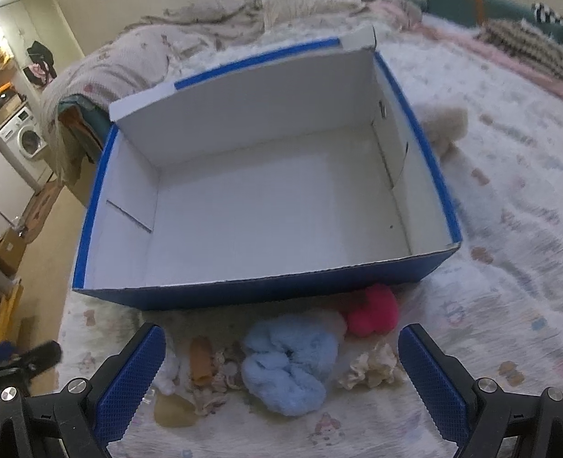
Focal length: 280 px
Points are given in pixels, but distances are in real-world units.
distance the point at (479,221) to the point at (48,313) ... 64.8 inches.
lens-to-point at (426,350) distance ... 3.2 inches.
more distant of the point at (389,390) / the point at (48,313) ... The point at (48,313).
